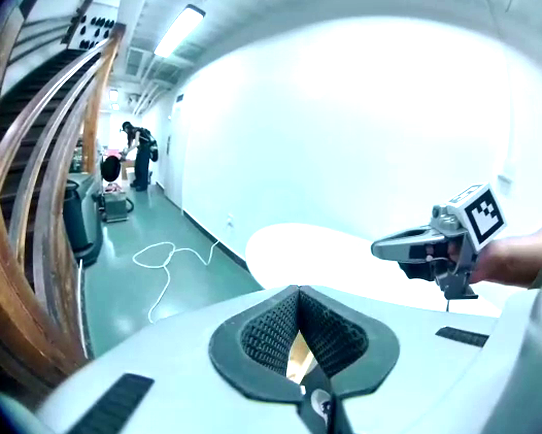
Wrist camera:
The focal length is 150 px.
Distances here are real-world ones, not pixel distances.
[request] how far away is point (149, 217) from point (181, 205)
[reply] The distance is about 50.0 centimetres.
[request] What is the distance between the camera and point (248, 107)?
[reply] Somewhere near 115.6 centimetres.
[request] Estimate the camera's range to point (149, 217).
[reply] About 200.2 centimetres from the camera.
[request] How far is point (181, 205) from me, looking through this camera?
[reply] Roughly 231.7 centimetres from the viewpoint.
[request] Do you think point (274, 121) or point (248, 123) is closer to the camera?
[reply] Point (274, 121) sits closer.
